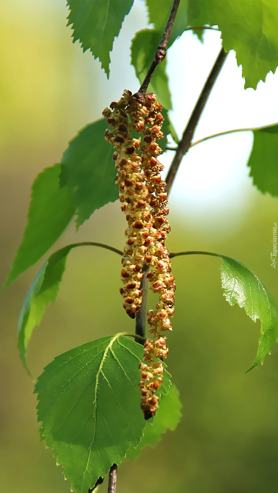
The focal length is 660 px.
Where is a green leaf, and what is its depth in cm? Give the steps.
Pixel: (44, 295)
Opposite edges: (20, 358), (73, 243)
Size in pixels = √((73 − 20)² + (358 − 243)²) = 127 px
Real size ≈ 3.2 cm
Depth = focal length × real size ÷ size in pixels = 660 × 3.2 ÷ 127 = 16.6 cm
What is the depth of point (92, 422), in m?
0.138
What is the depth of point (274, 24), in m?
0.146
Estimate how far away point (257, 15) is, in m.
0.147
